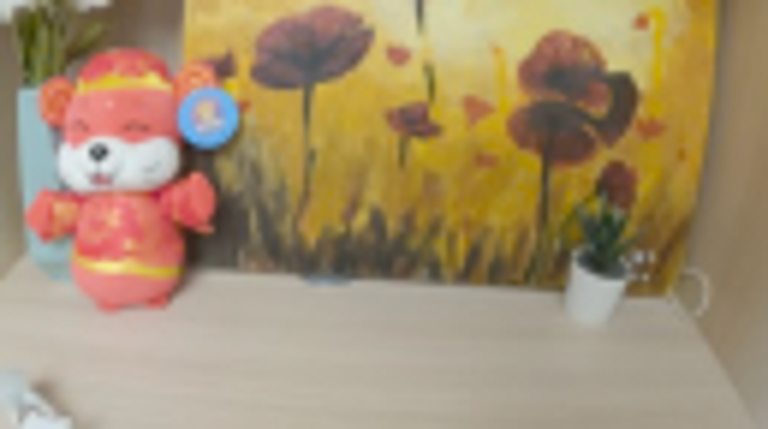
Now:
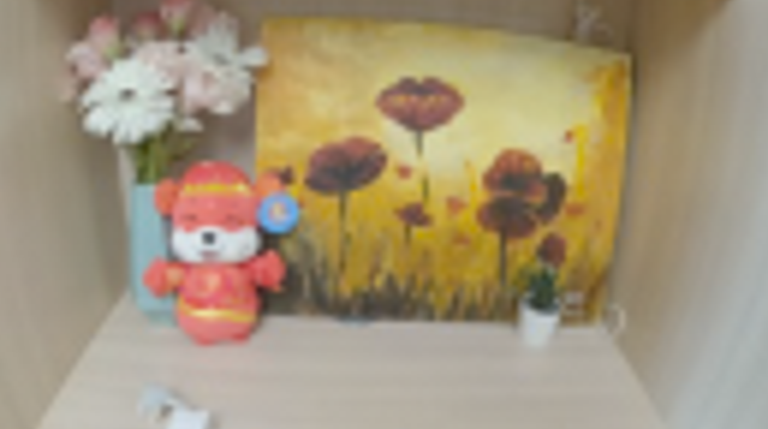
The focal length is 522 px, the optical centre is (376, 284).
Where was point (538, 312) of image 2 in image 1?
[596, 276]
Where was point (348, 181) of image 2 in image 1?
[314, 71]
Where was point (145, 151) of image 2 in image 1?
[31, 41]
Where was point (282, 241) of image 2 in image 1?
[216, 159]
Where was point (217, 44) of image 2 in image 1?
out of view
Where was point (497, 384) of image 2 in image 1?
[533, 385]
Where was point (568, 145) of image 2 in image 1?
[641, 34]
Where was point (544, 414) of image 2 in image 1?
out of view
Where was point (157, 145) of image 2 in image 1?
[45, 31]
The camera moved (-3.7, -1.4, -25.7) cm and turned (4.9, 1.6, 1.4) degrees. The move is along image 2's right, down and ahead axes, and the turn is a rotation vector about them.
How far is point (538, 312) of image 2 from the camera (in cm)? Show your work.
In image 1: (596, 276)
Lens distortion: too large to triangulate
Estimated depth: about 73.7 cm
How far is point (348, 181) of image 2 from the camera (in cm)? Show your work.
In image 1: (314, 71)
Lens distortion: too large to triangulate
Estimated depth: about 73.3 cm
